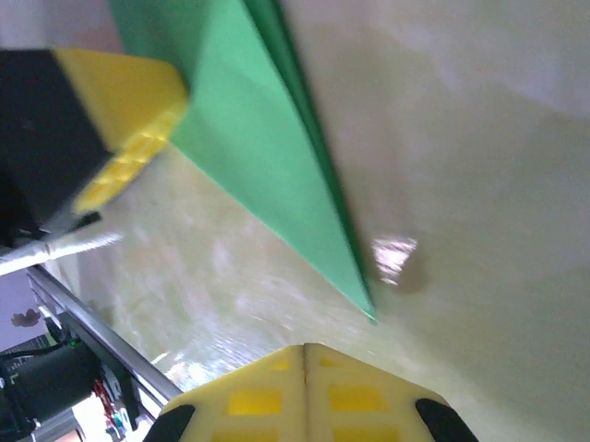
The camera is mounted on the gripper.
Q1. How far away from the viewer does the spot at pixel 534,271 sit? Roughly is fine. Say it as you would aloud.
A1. seventy-four millimetres

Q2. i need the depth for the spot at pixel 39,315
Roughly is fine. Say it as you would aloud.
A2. six hundred twenty-seven millimetres

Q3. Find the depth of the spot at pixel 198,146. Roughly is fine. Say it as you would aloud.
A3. one hundred forty-five millimetres

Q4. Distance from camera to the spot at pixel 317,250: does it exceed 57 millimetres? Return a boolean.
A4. true

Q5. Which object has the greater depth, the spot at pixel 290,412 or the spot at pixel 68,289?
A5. the spot at pixel 68,289

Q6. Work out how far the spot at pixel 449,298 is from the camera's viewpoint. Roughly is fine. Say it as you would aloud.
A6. eighty-eight millimetres

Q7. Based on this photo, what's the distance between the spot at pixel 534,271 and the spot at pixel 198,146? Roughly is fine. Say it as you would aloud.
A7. one hundred twenty-one millimetres

